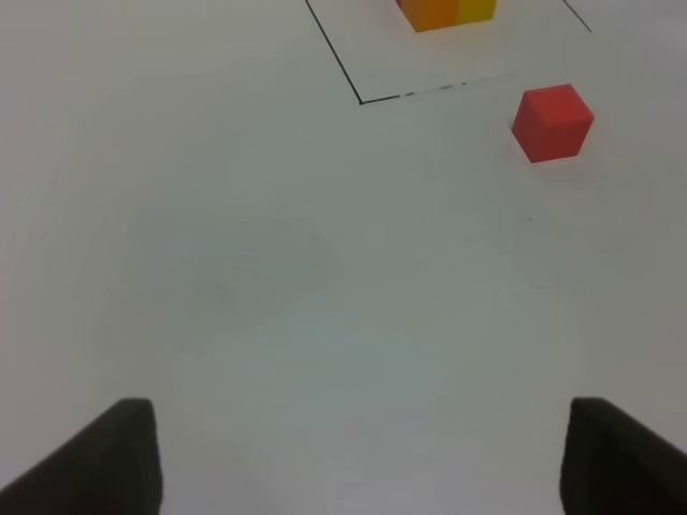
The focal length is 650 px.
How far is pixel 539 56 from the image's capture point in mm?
583

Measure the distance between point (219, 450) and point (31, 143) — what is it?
29.1cm

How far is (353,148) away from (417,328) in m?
0.167

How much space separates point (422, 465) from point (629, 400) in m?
0.130

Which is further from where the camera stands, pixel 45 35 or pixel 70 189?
pixel 45 35

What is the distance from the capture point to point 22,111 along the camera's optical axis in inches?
20.30

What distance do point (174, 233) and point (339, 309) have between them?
12.8cm

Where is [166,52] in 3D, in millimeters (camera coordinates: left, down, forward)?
(158, -182, 569)

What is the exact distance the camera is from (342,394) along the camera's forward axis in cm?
37.8

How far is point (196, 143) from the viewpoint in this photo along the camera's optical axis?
19.74 inches

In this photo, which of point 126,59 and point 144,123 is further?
point 126,59

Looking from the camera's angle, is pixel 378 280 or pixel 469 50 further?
pixel 469 50

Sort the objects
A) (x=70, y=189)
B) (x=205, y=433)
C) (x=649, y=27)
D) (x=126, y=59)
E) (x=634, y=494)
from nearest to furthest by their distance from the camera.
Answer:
(x=634, y=494)
(x=205, y=433)
(x=70, y=189)
(x=126, y=59)
(x=649, y=27)

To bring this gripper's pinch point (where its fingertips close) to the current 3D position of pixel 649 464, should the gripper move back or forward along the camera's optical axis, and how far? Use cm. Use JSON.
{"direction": "back", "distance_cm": 2.9}

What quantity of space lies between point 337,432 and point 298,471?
0.098 ft

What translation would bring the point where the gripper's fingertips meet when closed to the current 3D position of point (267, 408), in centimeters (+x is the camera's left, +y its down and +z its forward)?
(5.0, 5.3, 24.8)

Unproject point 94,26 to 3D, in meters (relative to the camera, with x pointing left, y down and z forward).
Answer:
(0.228, -0.211, 0.588)

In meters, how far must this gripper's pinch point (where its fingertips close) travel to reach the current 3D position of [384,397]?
0.259

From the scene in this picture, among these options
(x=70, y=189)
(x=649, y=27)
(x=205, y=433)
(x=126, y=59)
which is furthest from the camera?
(x=649, y=27)

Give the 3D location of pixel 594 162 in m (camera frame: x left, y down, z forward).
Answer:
(-0.187, -0.076, 0.502)

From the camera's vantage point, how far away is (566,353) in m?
0.399

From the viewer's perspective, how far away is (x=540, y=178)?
1.611ft

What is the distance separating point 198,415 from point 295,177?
194 mm

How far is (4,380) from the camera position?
0.376 m

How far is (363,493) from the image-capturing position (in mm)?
344

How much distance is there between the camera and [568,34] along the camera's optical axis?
0.605 meters

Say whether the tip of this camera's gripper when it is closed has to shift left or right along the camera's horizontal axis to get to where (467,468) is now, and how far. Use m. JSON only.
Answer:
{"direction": "right", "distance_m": 0.060}
